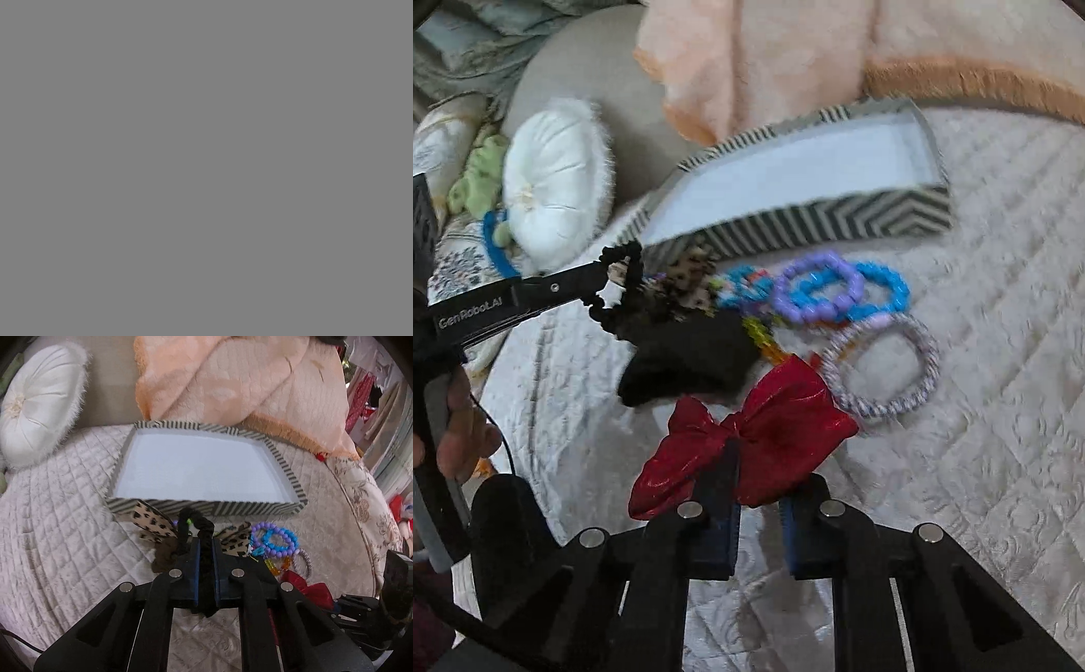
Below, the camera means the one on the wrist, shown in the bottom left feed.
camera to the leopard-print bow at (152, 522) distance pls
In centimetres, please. 16.9 cm.
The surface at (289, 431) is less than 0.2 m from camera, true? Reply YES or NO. NO.
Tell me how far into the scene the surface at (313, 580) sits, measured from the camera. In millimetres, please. 199 mm.
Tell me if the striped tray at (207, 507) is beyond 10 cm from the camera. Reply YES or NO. YES.
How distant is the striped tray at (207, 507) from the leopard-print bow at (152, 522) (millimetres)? 76 mm.
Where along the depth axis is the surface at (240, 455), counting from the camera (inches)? 13.6 in.
